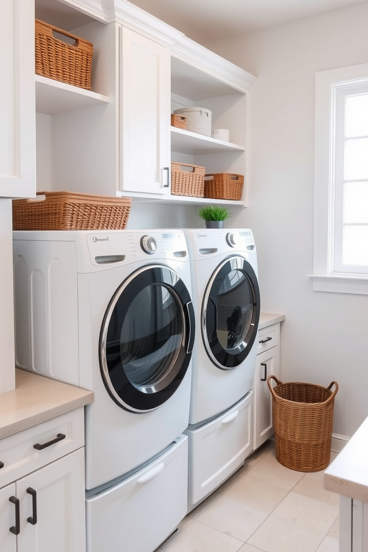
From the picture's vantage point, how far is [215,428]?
2276mm

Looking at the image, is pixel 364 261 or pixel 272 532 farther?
pixel 364 261

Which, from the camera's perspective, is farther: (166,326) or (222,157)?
(222,157)

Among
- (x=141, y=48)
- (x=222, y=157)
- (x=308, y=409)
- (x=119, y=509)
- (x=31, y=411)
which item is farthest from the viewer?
(x=222, y=157)

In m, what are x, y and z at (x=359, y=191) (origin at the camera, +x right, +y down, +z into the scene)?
(1.05, -0.51, 2.75)

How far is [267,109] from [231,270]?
127 centimetres

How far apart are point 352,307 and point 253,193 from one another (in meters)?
0.96

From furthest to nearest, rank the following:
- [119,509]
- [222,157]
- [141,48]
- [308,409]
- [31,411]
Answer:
[222,157], [308,409], [141,48], [119,509], [31,411]

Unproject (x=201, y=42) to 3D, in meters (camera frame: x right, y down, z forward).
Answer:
(0.12, -1.61, 3.08)

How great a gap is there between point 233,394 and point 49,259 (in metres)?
1.26

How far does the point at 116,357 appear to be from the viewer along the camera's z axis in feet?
5.27

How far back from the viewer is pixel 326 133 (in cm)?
272

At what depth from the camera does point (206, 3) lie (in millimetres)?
2506

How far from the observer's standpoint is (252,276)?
98.5 inches

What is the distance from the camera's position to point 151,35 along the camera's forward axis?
2.15m

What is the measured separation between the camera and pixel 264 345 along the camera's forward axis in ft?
9.18

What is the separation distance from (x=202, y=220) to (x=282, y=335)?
3.14 feet

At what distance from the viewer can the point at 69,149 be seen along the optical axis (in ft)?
7.23

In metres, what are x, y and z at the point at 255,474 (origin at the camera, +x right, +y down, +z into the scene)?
(0.39, 1.09, 2.62)

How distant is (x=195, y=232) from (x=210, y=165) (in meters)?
1.27

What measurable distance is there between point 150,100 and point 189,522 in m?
1.99

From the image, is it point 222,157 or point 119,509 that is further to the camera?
point 222,157

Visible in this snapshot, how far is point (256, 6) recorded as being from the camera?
2572 mm
